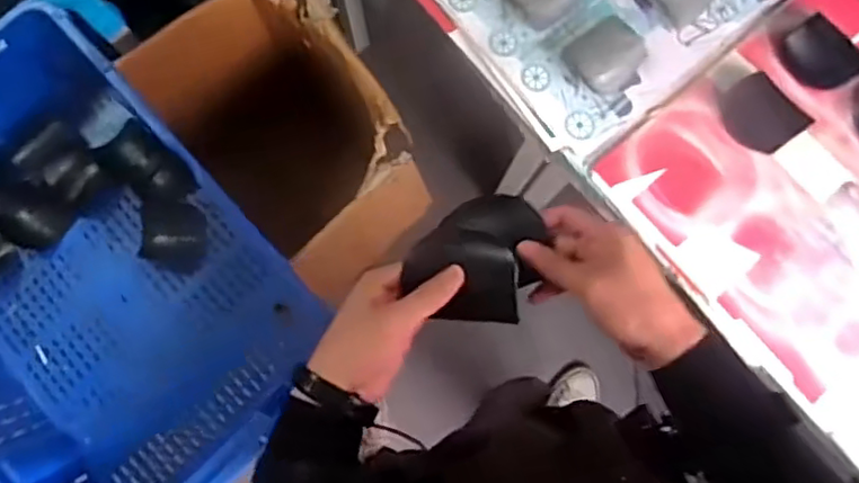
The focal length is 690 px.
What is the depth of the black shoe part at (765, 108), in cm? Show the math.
Edges: (729, 87), (787, 143)
Physical span: about 10.1 cm
Apparent span = sqrt((787 - 729)^2 + (143 - 87)^2) = 81 px
Depth = focal length * physical span / apparent span = 690 * 10.1 / 81 = 86.0 cm
